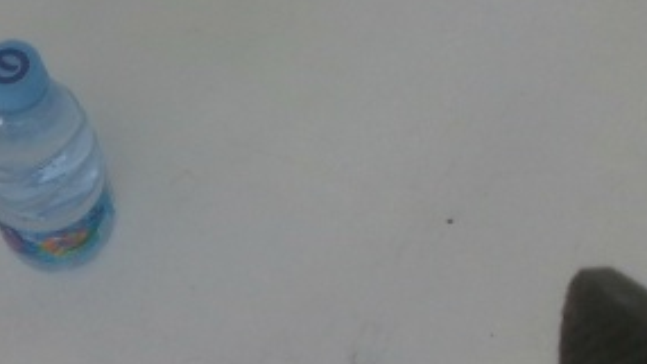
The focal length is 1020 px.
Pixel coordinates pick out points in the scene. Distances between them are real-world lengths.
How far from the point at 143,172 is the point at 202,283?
82 mm

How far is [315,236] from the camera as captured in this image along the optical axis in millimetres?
597

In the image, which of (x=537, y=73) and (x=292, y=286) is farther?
(x=537, y=73)

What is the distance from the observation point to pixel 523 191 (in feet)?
2.015

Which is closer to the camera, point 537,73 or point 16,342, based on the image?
point 16,342

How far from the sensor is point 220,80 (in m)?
0.649

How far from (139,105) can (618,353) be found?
0.554m

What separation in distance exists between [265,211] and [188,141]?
2.70 inches

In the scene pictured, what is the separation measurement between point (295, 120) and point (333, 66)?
4.8 centimetres

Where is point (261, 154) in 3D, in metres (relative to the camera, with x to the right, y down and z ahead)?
(-0.038, -0.016, 0.623)

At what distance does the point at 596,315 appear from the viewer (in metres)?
0.114

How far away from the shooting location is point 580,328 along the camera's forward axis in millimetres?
118

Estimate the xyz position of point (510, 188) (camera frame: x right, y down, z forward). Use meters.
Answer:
(0.107, 0.003, 0.614)

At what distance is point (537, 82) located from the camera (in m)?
0.651

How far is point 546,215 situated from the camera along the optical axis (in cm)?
60.6

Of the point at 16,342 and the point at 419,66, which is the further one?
the point at 419,66

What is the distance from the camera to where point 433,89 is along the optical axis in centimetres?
64.8

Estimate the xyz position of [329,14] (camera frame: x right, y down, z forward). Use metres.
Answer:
(0.004, -0.111, 0.676)

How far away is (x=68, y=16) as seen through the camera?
671 millimetres

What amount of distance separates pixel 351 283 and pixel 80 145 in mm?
176

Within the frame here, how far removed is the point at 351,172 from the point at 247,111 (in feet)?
0.253
